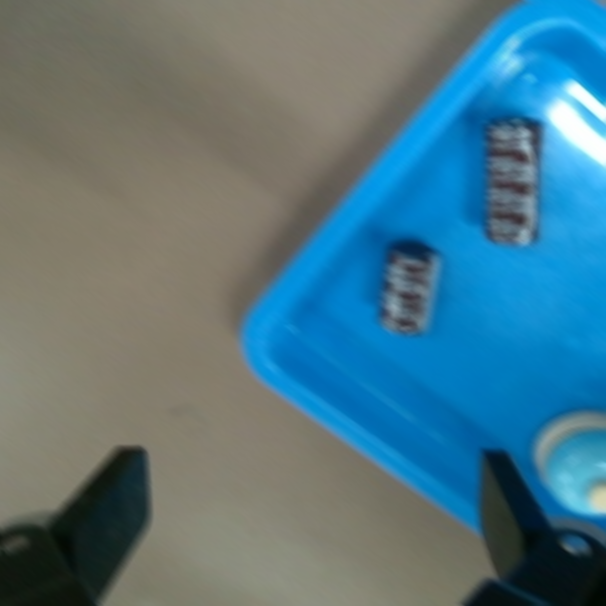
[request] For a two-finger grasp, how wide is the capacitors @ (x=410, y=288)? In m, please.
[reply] 0.029 m
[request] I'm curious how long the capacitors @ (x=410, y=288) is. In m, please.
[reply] 0.050 m
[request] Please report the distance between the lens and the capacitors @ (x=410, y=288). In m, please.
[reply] 0.306 m
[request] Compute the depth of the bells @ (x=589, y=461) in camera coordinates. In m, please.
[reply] 0.339 m
